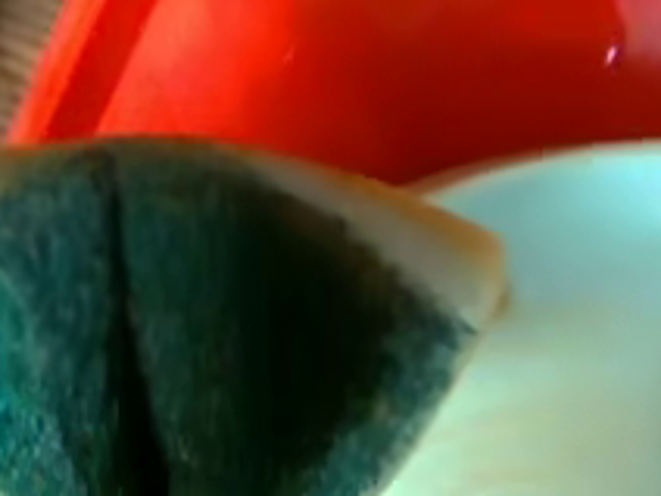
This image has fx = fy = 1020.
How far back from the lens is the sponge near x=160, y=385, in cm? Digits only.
7.8
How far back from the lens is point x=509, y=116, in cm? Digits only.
16.7
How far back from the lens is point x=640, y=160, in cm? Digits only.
17.1
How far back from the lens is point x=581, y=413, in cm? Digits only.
19.5
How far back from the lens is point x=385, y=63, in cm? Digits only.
15.7
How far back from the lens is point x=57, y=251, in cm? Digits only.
7.8
